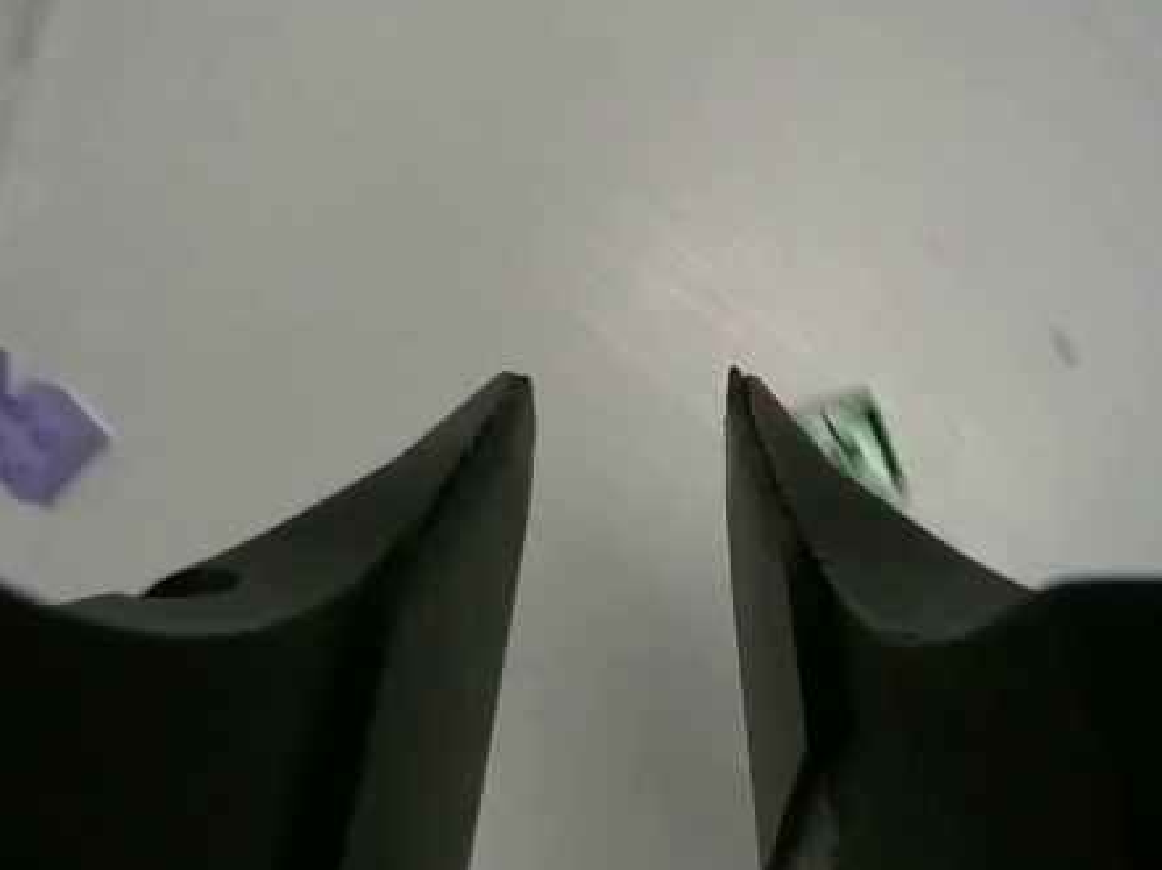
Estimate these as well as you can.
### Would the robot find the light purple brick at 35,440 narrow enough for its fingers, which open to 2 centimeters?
No.

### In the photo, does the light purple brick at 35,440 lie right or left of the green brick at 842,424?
Left.

